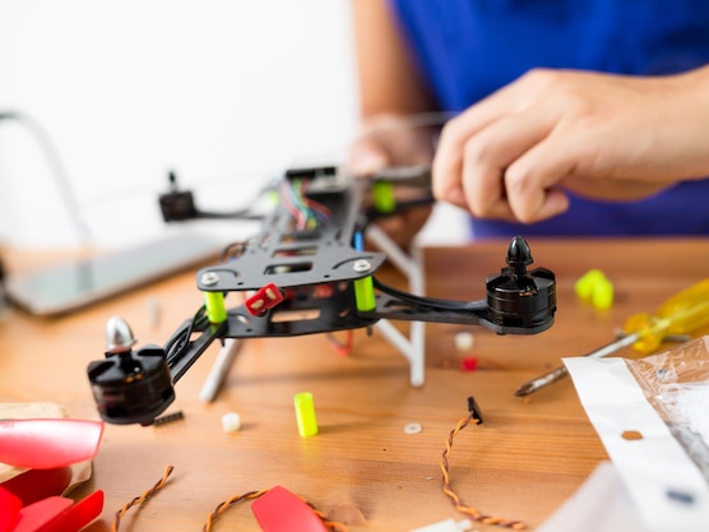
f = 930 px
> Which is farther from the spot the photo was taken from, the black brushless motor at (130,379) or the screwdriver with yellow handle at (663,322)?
the screwdriver with yellow handle
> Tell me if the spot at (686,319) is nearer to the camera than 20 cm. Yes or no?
No
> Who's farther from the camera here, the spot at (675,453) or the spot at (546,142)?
The spot at (546,142) is farther.
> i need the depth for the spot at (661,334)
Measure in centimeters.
Maybe 43.0 cm.
